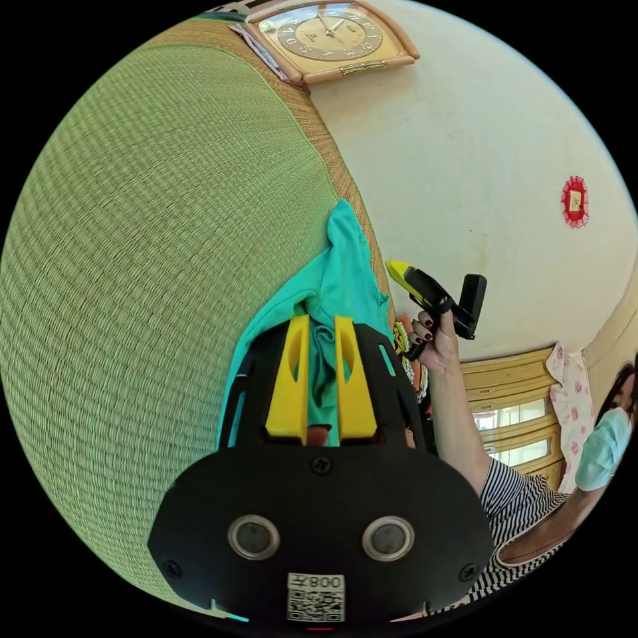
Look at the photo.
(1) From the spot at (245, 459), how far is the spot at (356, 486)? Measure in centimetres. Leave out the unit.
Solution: 3.5
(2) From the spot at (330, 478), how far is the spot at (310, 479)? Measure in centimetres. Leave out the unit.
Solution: 0.6
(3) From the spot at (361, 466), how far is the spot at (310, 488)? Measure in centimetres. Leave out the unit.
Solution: 1.7
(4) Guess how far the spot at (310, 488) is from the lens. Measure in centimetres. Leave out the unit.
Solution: 4.1
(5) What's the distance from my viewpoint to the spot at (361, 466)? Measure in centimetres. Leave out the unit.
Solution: 4.6
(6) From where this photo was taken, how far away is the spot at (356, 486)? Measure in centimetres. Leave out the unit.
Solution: 4.1
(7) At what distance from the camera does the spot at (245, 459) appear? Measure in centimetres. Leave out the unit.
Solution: 4.7
